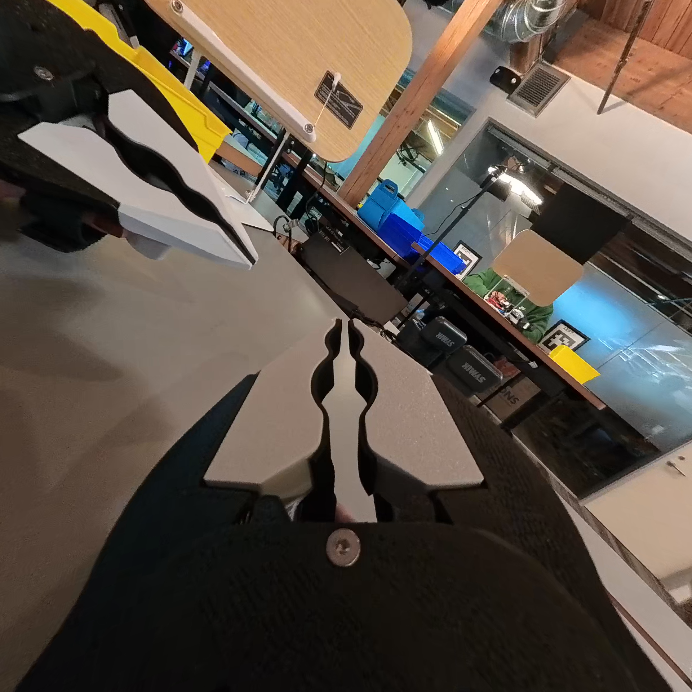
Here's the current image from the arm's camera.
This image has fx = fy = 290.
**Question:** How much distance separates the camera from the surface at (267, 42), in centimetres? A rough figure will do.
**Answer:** Around 40 centimetres.

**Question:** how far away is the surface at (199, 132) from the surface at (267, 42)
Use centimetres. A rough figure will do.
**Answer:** Roughly 20 centimetres in a straight line.

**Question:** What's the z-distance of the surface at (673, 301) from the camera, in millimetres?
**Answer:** The depth is 2790 millimetres.

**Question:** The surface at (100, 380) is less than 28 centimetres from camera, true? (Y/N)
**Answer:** Y

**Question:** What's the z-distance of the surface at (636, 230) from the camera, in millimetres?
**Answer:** Roughly 2885 millimetres from the viewpoint.

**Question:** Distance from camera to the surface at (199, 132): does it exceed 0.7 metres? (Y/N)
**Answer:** N

